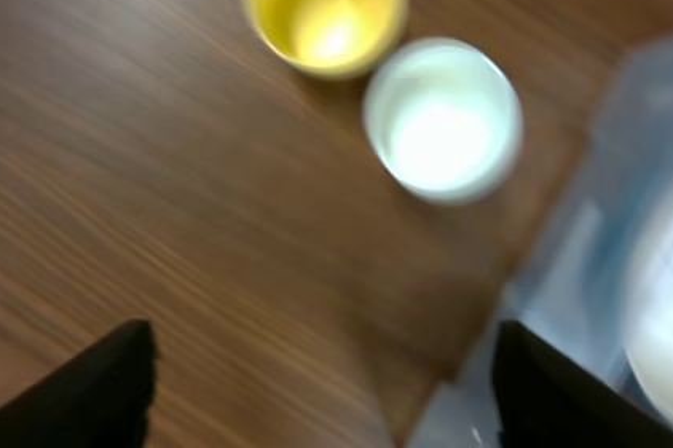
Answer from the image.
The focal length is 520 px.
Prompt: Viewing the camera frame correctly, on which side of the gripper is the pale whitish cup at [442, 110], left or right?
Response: right

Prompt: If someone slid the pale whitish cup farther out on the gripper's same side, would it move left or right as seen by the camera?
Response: right

